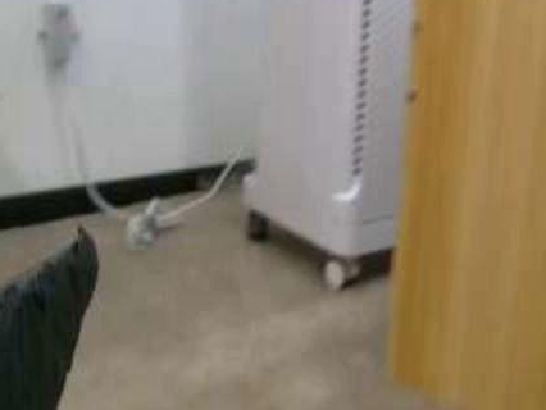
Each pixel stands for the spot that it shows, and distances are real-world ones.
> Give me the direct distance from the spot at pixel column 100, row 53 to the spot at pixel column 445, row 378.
773mm
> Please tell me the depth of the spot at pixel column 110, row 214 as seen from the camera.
1153mm
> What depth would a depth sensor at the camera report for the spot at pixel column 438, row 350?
650mm
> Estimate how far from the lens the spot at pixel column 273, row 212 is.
1000mm
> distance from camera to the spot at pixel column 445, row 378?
649mm
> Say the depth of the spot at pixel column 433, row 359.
654mm
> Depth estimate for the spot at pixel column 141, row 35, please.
1183mm
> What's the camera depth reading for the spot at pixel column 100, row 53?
1141mm
